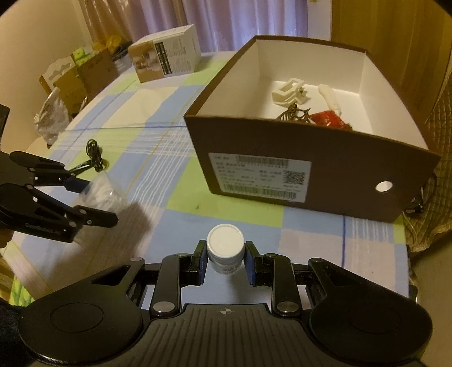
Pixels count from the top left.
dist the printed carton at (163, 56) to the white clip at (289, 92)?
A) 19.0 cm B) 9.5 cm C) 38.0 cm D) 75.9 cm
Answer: C
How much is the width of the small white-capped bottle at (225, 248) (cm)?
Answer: 2.2 cm.
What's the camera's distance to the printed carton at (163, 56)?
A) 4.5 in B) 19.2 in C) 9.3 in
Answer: B
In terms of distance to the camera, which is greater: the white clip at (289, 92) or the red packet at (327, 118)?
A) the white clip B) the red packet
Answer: A
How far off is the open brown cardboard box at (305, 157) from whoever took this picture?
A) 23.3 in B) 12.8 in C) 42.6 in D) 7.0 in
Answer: D
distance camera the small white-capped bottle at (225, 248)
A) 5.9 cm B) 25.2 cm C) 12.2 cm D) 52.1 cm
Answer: C
